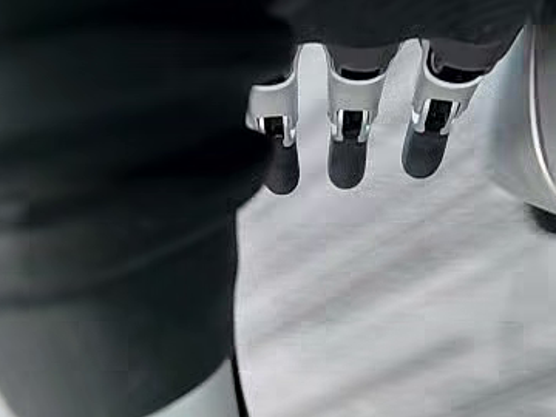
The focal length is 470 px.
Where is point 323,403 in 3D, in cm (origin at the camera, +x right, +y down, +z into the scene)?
(6.5, 27.9, 65.8)

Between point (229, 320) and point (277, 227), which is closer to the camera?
point (229, 320)

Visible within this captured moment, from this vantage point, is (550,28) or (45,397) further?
(550,28)

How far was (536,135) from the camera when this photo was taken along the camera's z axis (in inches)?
4.31

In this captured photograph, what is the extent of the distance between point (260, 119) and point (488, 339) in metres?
0.524

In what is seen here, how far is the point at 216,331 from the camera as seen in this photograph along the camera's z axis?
6.6 centimetres

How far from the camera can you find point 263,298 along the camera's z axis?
2.323 feet

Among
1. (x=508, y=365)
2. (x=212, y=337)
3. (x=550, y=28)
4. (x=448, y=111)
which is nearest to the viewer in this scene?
(x=212, y=337)

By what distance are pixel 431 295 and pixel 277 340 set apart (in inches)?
9.49

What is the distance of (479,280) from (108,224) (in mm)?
588

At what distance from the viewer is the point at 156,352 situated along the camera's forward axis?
0.061 meters

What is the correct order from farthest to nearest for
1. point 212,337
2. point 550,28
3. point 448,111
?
point 448,111 > point 550,28 > point 212,337

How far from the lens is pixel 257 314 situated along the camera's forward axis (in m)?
0.713

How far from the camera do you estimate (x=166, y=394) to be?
0.205 ft

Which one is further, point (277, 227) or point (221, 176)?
point (277, 227)

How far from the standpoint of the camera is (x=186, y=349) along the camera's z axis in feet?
0.206

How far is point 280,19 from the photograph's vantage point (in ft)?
0.200

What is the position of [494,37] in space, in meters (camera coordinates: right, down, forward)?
(0.043, -0.034, 0.091)

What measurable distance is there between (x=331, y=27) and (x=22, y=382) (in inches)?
2.72

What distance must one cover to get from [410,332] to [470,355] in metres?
0.079

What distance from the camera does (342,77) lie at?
15.3 cm

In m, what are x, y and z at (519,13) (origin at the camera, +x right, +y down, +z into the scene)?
(0.045, -0.036, 0.084)

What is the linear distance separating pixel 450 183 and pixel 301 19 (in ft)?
1.834
